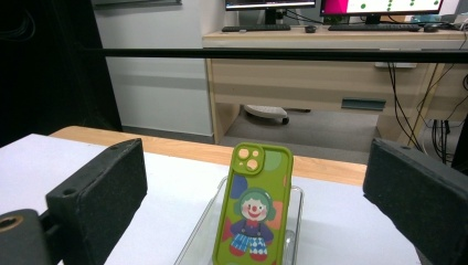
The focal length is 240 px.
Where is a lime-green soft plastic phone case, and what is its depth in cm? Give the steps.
Pixel: (248, 244)
Opposite edges: (223, 202), (287, 210)
Size in the image = √((287 − 223)² + (210 − 202)²) = 64 px
Physical size ≈ 7.5 cm
Depth = focal length × physical size / size in the image = 240 × 7.5 / 64 = 28.1 cm
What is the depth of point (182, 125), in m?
1.758
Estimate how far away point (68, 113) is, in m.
1.533
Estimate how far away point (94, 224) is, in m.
0.063
